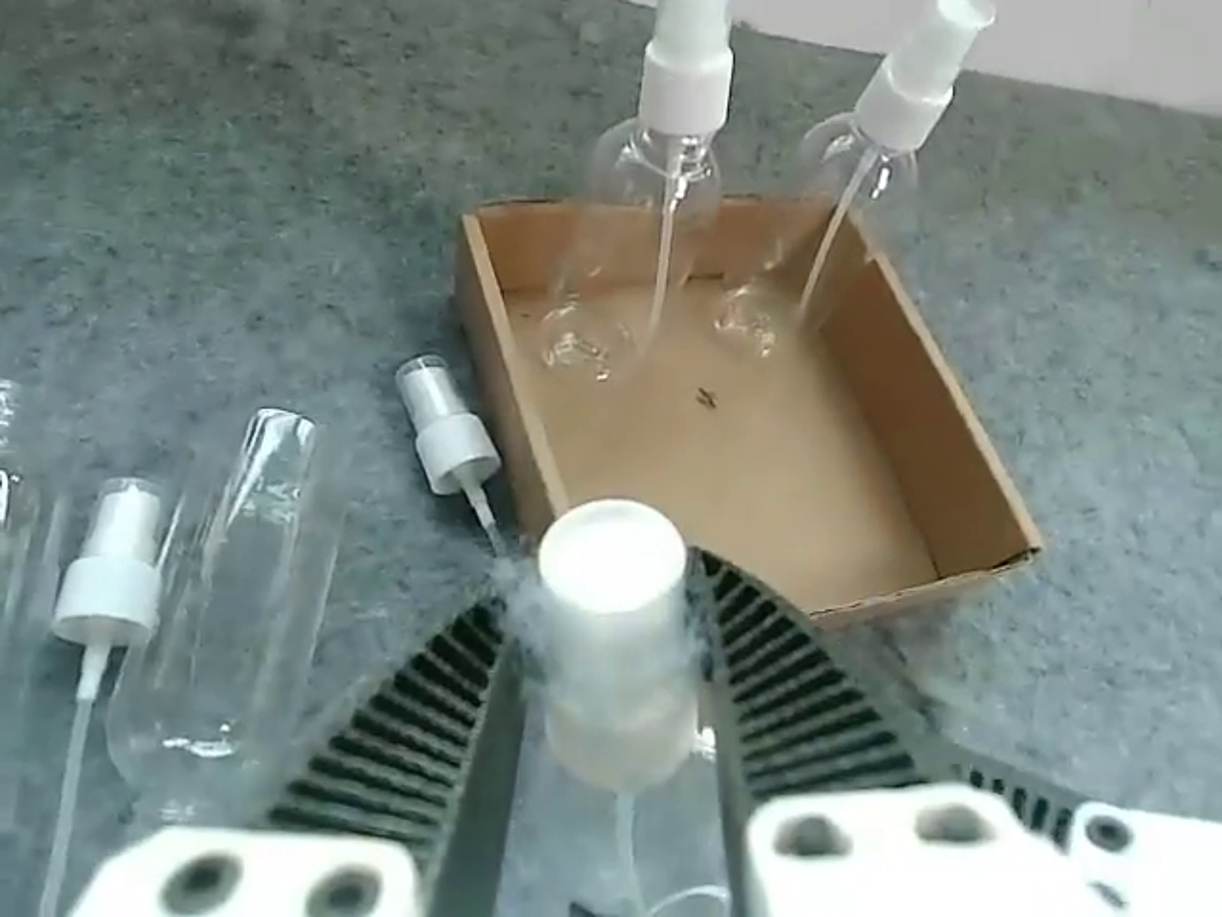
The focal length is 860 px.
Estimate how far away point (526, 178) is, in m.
0.322
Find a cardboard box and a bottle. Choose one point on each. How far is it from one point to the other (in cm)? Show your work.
Cardboard box: at (837, 469), depth ≈ 29.7 cm
Bottle: at (608, 281), depth ≈ 30.4 cm
Offset across the image ≈ 10.3 cm
Depth offset = 30.4 - 29.7 = 0.7 cm
Total distance = √(offset across the image² + depth offset²) = √(10.3² + 0.7²) = 10.3 cm
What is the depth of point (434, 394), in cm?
26.7
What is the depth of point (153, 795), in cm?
20.6
